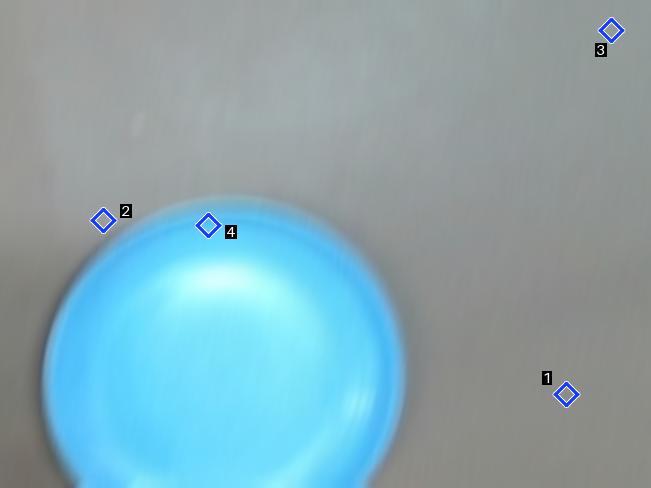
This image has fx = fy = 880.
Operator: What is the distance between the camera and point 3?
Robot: 54 centimeters
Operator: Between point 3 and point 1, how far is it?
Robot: 21 centimeters
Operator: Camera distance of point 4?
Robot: 48 centimeters
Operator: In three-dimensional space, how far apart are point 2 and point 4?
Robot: 6 centimeters
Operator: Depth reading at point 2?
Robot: 48 centimeters
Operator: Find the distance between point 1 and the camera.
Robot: 55 centimeters
